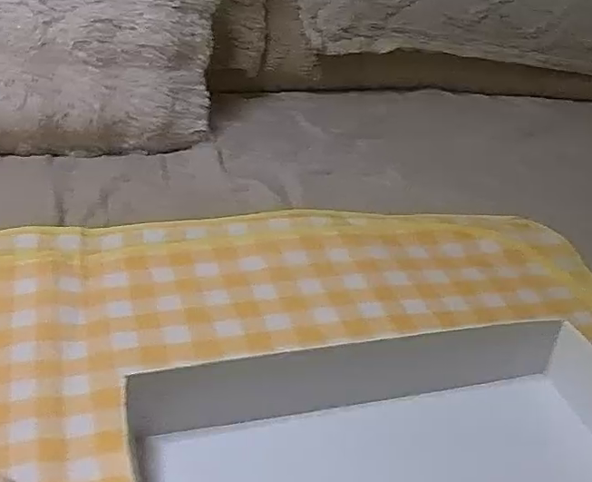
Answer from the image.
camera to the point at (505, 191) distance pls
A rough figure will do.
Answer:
78 centimeters
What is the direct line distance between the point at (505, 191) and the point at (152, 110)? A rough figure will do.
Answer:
42 centimeters
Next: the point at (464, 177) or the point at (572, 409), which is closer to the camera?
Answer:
the point at (572, 409)
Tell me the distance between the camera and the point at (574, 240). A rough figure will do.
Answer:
70 centimeters
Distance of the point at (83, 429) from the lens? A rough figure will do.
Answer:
41 centimeters
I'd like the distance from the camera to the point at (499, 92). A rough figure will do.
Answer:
108 centimeters
